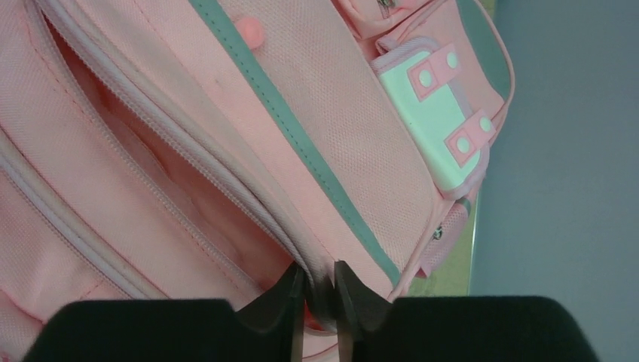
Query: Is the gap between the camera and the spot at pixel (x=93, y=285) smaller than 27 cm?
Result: yes
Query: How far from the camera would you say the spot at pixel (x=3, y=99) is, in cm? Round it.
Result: 11
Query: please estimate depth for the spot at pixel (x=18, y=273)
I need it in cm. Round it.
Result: 12
